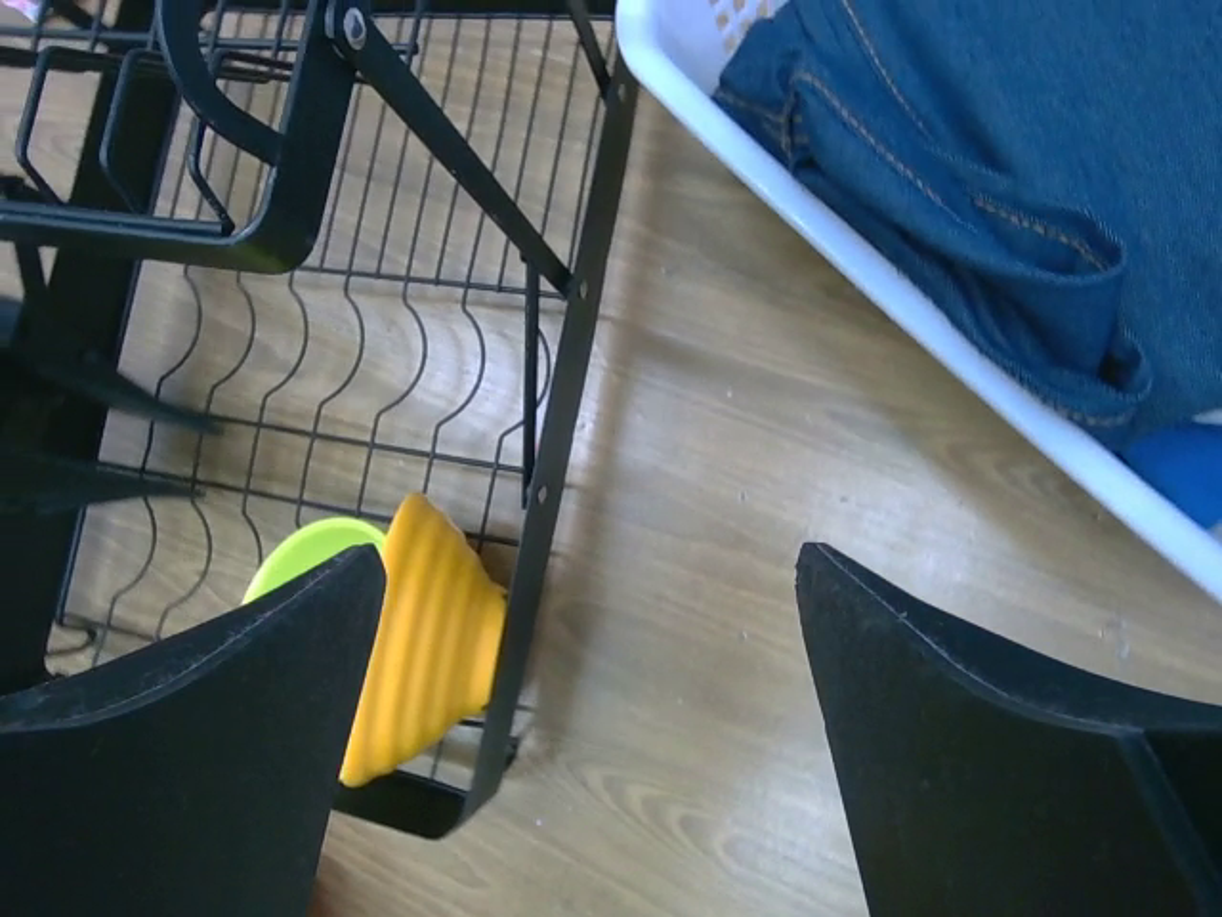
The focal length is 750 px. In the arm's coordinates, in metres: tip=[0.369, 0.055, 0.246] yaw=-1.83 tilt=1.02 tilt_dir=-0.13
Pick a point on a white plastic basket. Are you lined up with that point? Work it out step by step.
White plastic basket: at (676, 42)
Spot straight below the gripper: (705, 563)
Offset right in the picture ~ 0.004 m
Offset up in the picture ~ 0.215 m
Picture right, in the arm's axes = (cos(yaw), sin(yaw)) = (cos(-1.83), sin(-1.83)) = (-0.256, -0.967)
Picture up, in the arm's axes = (-sin(yaw), cos(yaw)) = (0.967, -0.256)
Move = offset right * picture right + offset up * picture up = 0.004 * (-0.256, -0.967) + 0.215 * (0.967, -0.256) = (0.207, -0.059) m
Goal = tip + move = (0.369, 0.055) + (0.207, -0.059) = (0.576, -0.004) m
Distance to move = sqrt(0.207**2 + (-0.059)**2) = 0.215 m
Lined up (within 0.02 m)? 0.215 >= 0.02, so no
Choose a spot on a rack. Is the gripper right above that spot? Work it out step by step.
Rack: at (409, 157)
Spot straight below the gripper: (705, 563)
Offset right in the picture ~ -0.161 m
Offset up in the picture ~ 0.233 m
Picture right, in the arm's axes = (cos(yaw), sin(yaw)) = (cos(-1.83), sin(-1.83)) = (-0.256, -0.967)
Picture up, in the arm's axes = (-sin(yaw), cos(yaw)) = (0.967, -0.256)
Move = offset right * picture right + offset up * picture up = -0.161 * (-0.256, -0.967) + 0.233 * (0.967, -0.256) = (0.267, 0.096) m
Goal = tip + move = (0.369, 0.055) + (0.267, 0.096) = (0.636, 0.151) m
Distance to move = sqrt(0.267**2 + 0.096**2) = 0.284 m
Lined up (within 0.02 m)? 0.284 >= 0.02, so no
